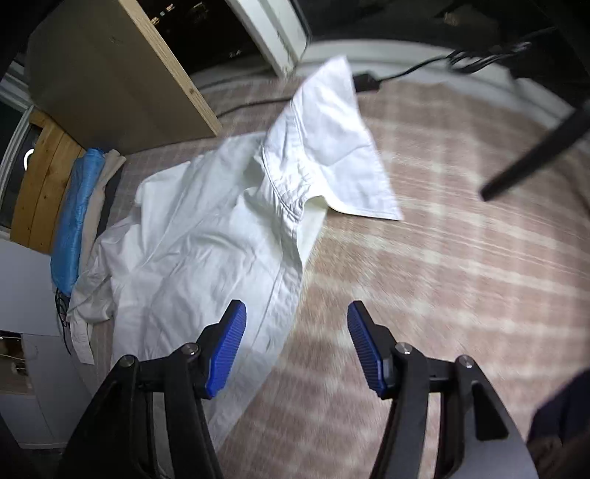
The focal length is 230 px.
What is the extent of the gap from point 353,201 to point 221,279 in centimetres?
13.7

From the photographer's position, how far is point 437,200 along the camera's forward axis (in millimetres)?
158

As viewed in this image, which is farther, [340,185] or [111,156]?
[111,156]

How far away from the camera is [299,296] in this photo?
0.181m

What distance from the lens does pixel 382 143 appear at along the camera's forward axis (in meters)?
0.184

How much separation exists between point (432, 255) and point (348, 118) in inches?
5.61

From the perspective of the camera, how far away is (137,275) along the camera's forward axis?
246mm

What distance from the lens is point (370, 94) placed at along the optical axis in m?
0.202

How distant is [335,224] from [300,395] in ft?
0.491

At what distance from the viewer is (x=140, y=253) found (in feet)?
0.821

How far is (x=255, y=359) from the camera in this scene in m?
0.182

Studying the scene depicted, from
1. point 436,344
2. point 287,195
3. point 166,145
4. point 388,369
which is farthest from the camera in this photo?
point 166,145

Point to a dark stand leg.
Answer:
[535,158]

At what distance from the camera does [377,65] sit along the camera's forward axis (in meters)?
0.206

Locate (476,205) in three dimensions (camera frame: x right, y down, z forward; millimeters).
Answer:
(154, -34, 145)

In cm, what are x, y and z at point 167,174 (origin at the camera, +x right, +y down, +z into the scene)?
(-17.2, -9.7, 26.2)

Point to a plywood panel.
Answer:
(111, 74)

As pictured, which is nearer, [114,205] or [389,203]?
[389,203]

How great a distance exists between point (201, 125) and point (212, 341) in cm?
28.3
